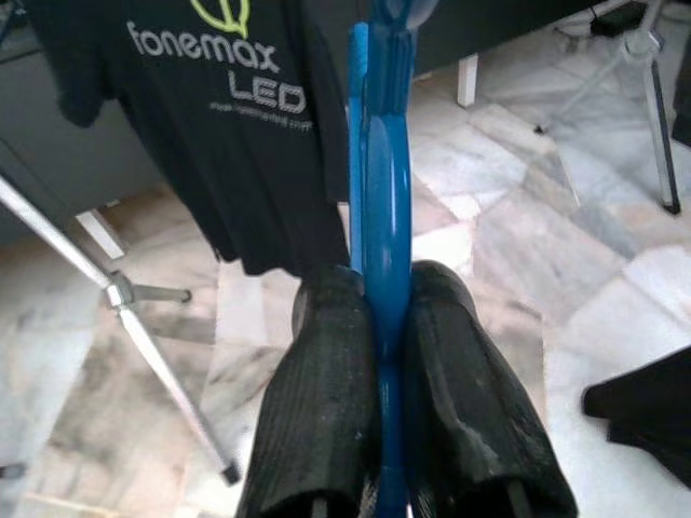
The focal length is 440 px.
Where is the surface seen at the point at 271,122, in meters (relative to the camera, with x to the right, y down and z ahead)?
(-0.089, -0.155, 0.484)

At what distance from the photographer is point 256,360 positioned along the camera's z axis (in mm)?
885

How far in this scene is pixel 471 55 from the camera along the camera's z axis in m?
1.109

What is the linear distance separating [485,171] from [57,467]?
1.140 metres

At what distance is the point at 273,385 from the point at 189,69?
504 mm

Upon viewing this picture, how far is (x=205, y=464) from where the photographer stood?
77.2 cm

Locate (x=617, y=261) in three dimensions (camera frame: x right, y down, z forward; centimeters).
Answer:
(55.0, -0.2, 90.8)

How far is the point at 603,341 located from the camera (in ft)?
2.645

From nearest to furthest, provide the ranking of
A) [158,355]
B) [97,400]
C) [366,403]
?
[366,403] → [158,355] → [97,400]

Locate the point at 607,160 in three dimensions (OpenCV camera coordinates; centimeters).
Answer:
(64.5, -25.9, 110.2)

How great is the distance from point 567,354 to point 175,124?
2.470 feet

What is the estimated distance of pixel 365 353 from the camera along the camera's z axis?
66mm

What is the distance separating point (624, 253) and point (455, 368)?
3.358 feet

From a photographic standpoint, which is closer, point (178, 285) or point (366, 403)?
point (366, 403)

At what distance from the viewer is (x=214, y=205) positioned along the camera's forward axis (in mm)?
688

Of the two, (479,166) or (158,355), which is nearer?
(158,355)

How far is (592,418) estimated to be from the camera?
722 millimetres

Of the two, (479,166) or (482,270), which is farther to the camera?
(479,166)

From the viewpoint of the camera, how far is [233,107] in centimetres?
49.2

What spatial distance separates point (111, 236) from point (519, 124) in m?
1.151

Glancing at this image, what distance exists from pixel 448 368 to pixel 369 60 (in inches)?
2.31

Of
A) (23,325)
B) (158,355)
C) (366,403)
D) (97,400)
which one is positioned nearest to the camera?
(366,403)

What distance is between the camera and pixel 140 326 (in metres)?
0.648
